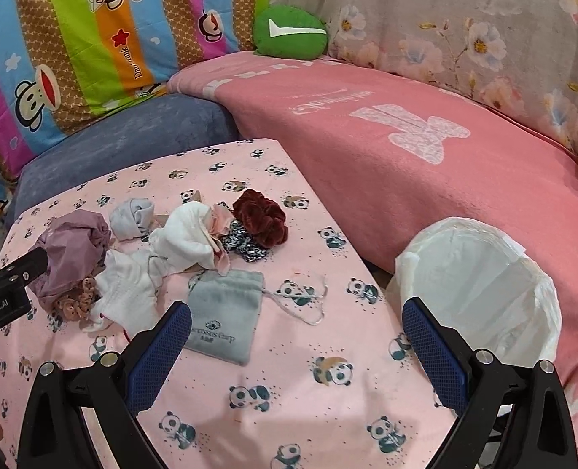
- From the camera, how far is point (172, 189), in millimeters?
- 381 millimeters from the camera.
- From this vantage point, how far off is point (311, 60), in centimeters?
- That's 101.4 centimeters.
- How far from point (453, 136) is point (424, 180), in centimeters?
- It comes to 20.9 centimeters.
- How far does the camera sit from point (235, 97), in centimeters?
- Roughly 62.2 centimeters.
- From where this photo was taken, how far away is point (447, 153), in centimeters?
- About 39.0 centimeters.
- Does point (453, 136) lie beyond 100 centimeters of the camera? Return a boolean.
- false
